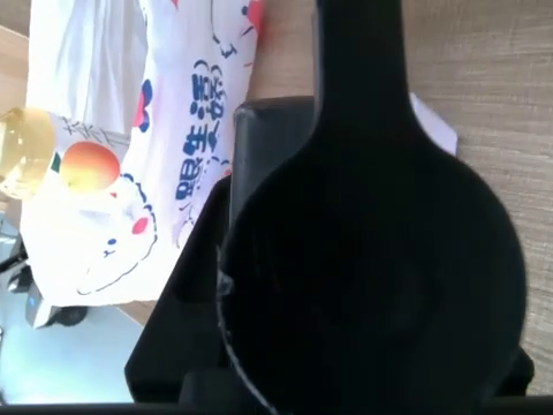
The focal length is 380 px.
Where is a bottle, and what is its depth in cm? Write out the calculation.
Pixel: (28, 144)
Endpoints: (13, 198), (39, 109)
Apparent span = √((39 - 13)² + (198 - 109)²) = 93 px
Physical span ≈ 6.7 cm
Distance = focal length · physical span / apparent span = 380 · 6.7 / 93 = 27.4 cm
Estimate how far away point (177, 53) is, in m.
0.240
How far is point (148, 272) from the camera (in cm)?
28.5
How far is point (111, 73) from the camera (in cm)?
36.5
